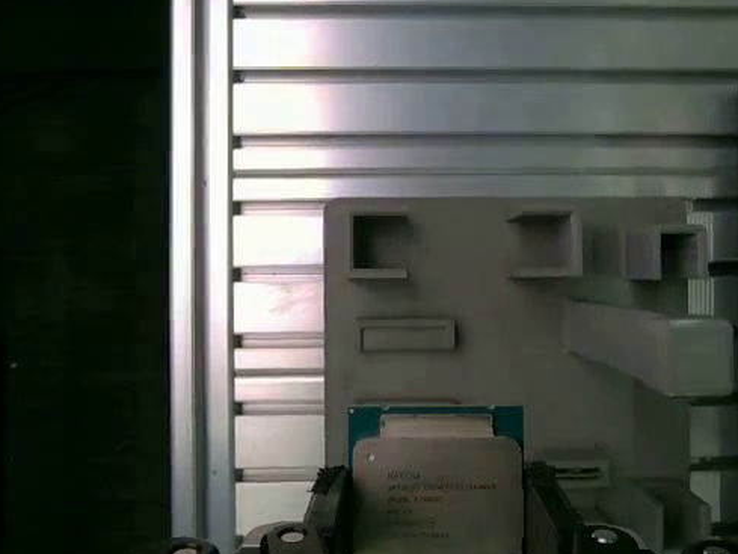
Operator: Check which of the spot at <73, 350> and the cpu seen at <436, 509> is farther from the camera.
Robot: spot at <73, 350>
Operator: At what distance from the camera does the spot at <657, 409> appear (meters)? Round it. Digits only.
Robot: 0.35
Operator: So how far away from us is the spot at <101, 260> in this picture (meters)? Round it. Digits only.
Robot: 1.20
Operator: Which is nearer to us in this shot, the grey holder tray seen at <492, 293> or the spot at <32, 479>?
Robot: grey holder tray seen at <492, 293>
Operator: Where along the depth axis is the spot at <476, 157>, counting from the camera (meters)? Round it. Digits only.
Robot: 0.36
